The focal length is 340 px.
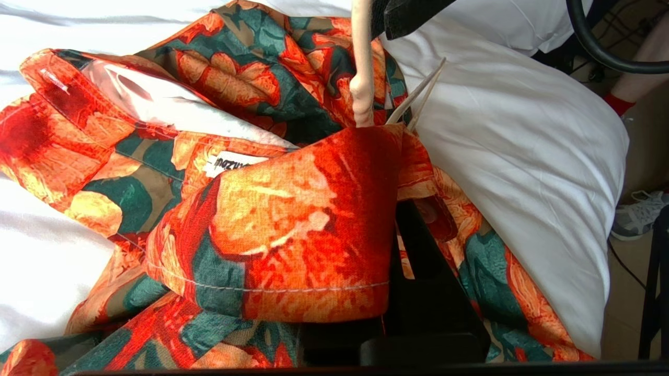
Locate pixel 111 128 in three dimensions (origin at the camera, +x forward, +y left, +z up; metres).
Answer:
(0.230, 0.152, 0.044)

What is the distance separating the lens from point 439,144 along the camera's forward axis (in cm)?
31.7

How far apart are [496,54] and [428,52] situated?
79mm

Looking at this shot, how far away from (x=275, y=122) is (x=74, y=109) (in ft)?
0.456

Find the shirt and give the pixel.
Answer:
[272,224]

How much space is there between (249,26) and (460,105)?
0.715ft

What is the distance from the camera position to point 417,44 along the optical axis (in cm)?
37.9

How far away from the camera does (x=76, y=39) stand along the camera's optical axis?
29.9cm

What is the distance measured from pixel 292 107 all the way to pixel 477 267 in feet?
0.635

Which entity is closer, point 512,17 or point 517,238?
point 517,238

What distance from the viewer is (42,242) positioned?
0.223 meters

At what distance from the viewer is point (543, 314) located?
24.1 cm

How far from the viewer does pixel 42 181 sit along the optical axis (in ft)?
0.720

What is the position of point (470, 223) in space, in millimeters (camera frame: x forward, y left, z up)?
(260, -105, -24)

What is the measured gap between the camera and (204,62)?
285 mm

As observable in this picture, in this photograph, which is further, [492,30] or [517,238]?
[492,30]

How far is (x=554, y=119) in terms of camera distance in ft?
1.129

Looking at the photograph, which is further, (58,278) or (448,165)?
(448,165)
